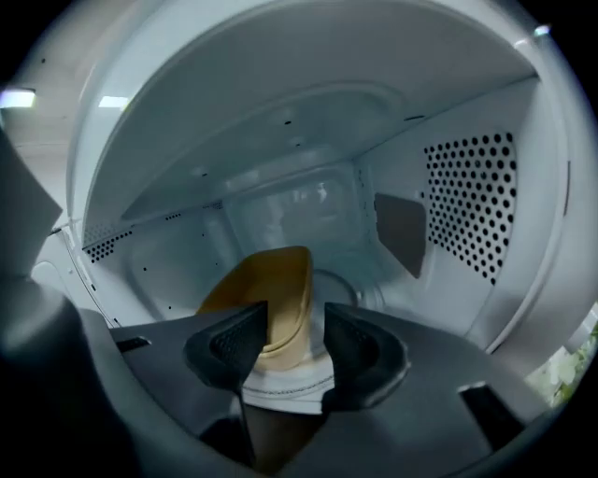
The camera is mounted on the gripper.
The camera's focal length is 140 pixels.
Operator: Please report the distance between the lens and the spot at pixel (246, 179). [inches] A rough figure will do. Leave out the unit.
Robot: 9
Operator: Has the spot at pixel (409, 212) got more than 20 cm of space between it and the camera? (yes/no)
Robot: No
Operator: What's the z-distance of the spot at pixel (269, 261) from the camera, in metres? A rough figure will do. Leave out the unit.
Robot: 0.23
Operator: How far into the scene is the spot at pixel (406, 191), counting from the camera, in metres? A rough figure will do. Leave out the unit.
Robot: 0.10
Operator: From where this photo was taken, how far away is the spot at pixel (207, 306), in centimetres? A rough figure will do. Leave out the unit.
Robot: 13
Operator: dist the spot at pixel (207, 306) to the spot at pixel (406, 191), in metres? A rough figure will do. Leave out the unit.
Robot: 0.23
